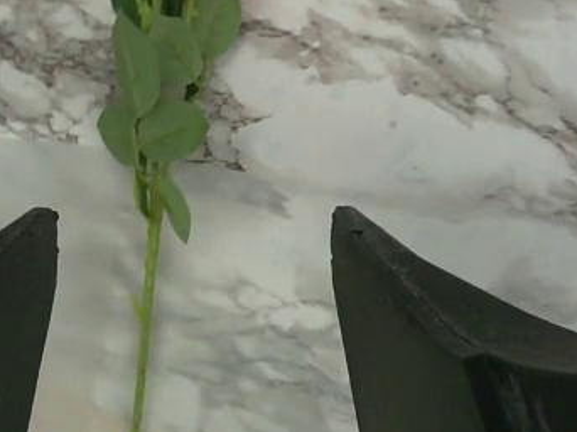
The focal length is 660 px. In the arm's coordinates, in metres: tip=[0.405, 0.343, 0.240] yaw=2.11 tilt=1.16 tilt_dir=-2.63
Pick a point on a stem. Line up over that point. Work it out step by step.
Stem: at (159, 169)
Spot straight below the gripper: (185, 286)
Offset right in the image ≈ -0.013 m
Offset up in the image ≈ 0.056 m
Image right, in the arm's axes = (cos(yaw), sin(yaw)) = (cos(2.11), sin(2.11)) = (-0.513, 0.858)
Image up, in the arm's axes = (-sin(yaw), cos(yaw)) = (-0.858, -0.513)
Move = offset right * image right + offset up * image up = -0.013 * (-0.513, 0.858) + 0.056 * (-0.858, -0.513) = (-0.041, -0.040) m
New position = tip + move = (0.405, 0.343) + (-0.041, -0.040) = (0.364, 0.303) m
Length of the move = sqrt((-0.041)^2 + (-0.040)^2) = 0.057 m
Lined up before moving (within 0.02 m)? 0.057 >= 0.02, so no
